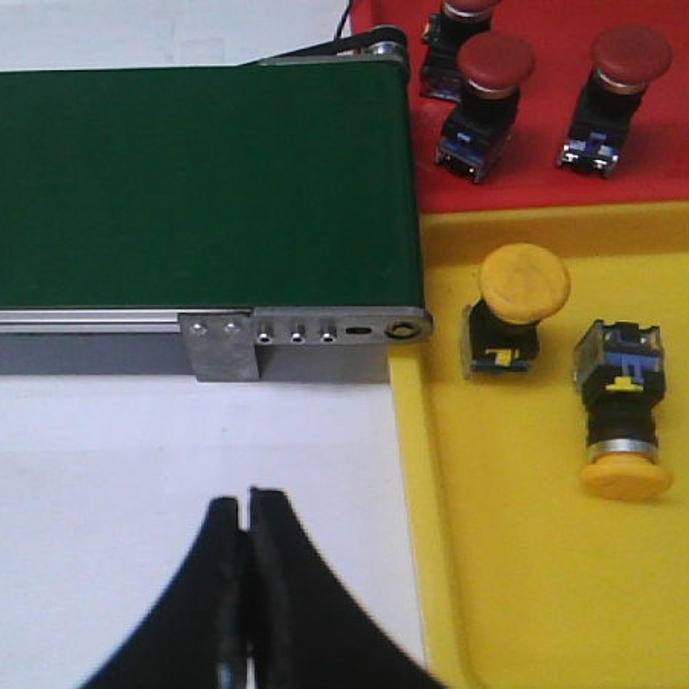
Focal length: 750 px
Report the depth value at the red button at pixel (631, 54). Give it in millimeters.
about 374 millimetres

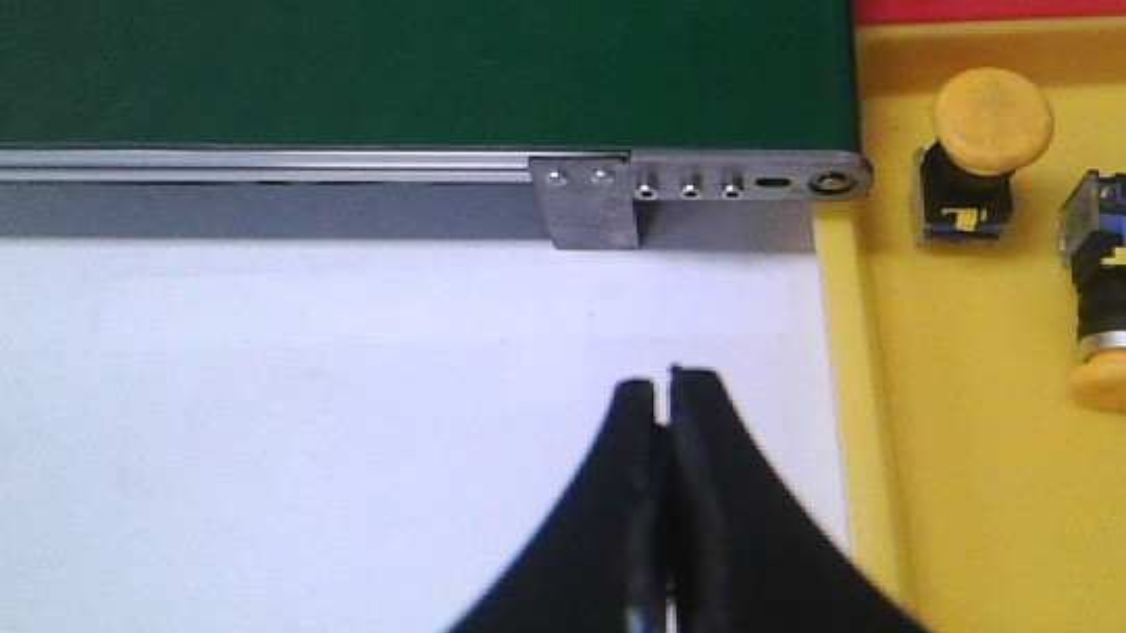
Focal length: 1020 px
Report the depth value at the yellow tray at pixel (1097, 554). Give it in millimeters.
about 338 millimetres

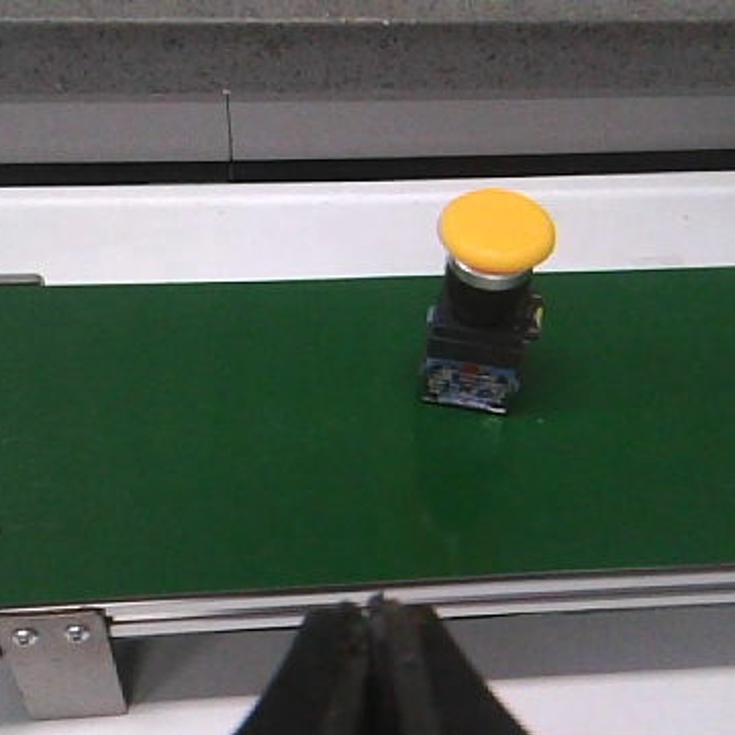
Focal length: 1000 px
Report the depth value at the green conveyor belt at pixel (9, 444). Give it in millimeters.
about 355 millimetres

